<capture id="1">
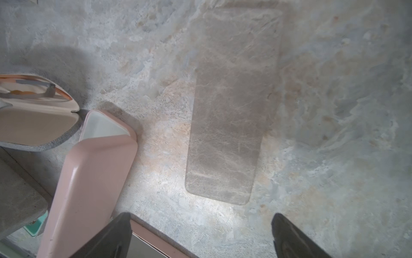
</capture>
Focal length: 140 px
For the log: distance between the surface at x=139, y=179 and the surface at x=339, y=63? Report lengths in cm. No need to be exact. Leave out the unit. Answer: 26
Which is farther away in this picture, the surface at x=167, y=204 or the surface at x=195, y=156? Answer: surface at x=167, y=204
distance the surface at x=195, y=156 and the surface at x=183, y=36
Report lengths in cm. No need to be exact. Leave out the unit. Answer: 13
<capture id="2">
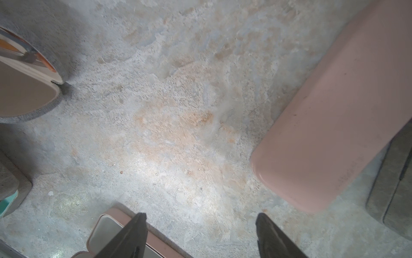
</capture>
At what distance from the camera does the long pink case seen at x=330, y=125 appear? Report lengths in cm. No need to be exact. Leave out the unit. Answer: 12
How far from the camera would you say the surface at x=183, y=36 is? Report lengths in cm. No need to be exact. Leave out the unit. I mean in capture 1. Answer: 17
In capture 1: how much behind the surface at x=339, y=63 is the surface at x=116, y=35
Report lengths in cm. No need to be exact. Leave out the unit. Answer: 5
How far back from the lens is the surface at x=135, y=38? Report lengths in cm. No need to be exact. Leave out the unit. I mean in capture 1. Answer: 18
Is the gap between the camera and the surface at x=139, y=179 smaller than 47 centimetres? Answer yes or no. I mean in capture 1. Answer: Yes
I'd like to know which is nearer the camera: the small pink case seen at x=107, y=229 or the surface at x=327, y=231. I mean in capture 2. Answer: surface at x=327, y=231
